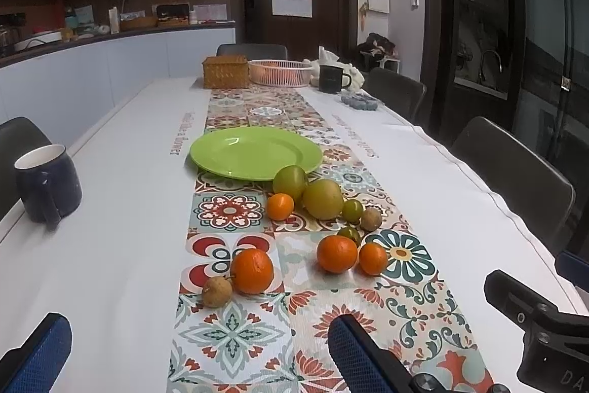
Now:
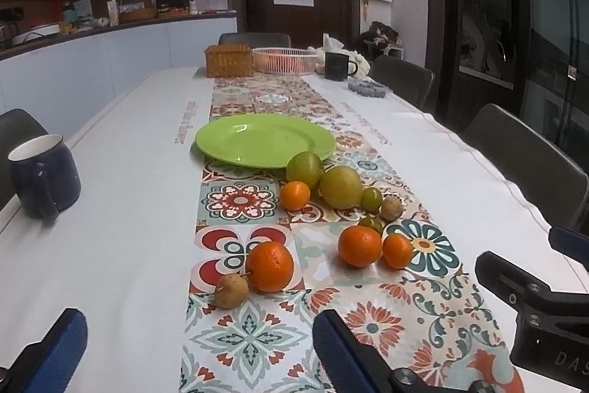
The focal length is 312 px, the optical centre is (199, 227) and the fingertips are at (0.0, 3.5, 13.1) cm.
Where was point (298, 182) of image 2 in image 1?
[282, 194]
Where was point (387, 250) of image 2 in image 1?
[363, 257]
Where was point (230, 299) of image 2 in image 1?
[216, 299]
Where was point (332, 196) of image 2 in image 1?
[315, 207]
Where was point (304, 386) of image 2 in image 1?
[279, 377]
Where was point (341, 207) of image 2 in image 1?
[323, 218]
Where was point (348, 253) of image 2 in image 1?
[325, 260]
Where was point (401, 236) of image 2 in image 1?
[377, 244]
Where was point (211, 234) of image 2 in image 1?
[201, 241]
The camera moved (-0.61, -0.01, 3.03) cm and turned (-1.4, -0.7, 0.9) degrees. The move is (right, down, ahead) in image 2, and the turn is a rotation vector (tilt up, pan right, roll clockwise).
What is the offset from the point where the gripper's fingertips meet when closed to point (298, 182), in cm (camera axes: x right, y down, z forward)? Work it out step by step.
Match in image 1: (282, 194)
Lens distortion: too large to triangulate
Depth by eye ≈ 33.7 cm
Right of the camera ≈ 11.1 cm
Down from the camera ≈ -5.1 cm
From the fingertips = (right, down, depth) - fingertips = (11.1, -5.1, 33.7) - (0.0, 3.5, 13.1) = (11.1, -8.6, 20.6) cm
Between the fingers? no
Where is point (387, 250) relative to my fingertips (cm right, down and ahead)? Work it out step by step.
Match in image 1: (363, 257)
Lens distortion: too large to triangulate
Depth by eye ≈ 25.4 cm
Right of the camera ≈ 17.6 cm
Down from the camera ≈ 2.1 cm
From the fingertips = (right, down, depth) - fingertips = (17.6, 2.1, 25.4) - (0.0, 3.5, 13.1) = (17.6, -1.4, 12.3) cm
Between the fingers? no
